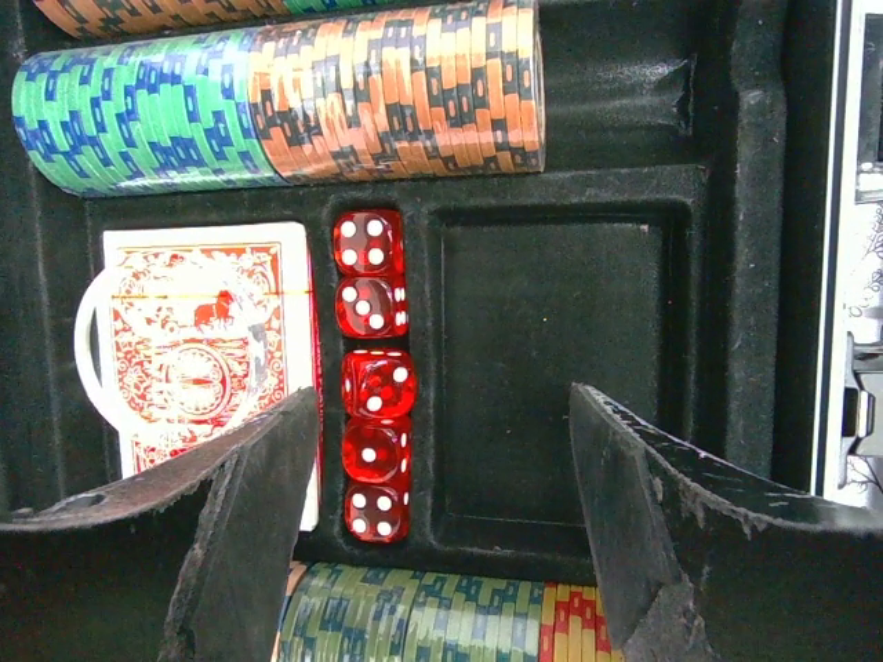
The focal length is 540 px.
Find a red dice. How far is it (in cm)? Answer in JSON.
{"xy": [375, 509], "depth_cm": 15.5}
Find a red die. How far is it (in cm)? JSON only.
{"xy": [378, 379], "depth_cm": 15.2}
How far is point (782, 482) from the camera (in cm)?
11.4
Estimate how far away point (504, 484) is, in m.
0.161
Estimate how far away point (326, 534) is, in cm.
16.0
